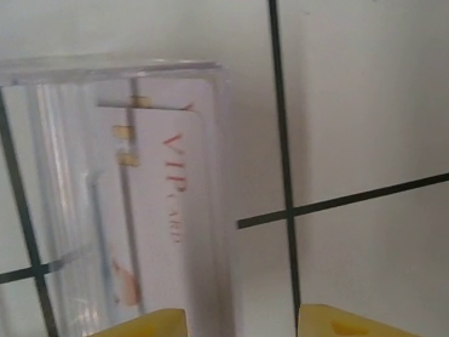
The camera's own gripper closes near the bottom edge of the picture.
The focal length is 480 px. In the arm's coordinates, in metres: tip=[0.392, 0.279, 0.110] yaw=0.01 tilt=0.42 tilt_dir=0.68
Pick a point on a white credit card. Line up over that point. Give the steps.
White credit card: pixel (162, 207)
Spot straight below the gripper: (197, 260)
Gap right in the image ≈ -0.007 m
Gap up in the image ≈ 0.012 m
Image right, in the arm's axes = (cos(yaw), sin(yaw)) = (cos(0.01), sin(0.01)) = (1.000, 0.010)
Image up, in the arm's axes = (-sin(yaw), cos(yaw)) = (-0.010, 1.000)
Move = gap right × image right + gap up × image up = -0.007 × (1.000, 0.010) + 0.012 × (-0.010, 1.000) = (-0.007, 0.012) m
Goal = tip + move = (0.392, 0.279) + (-0.007, 0.012) = (0.385, 0.291) m
Length of the move = √((-0.007)² + 0.012²) = 0.014 m
Already lined up (within 0.02 m)? 0.014 < 0.02, so yes
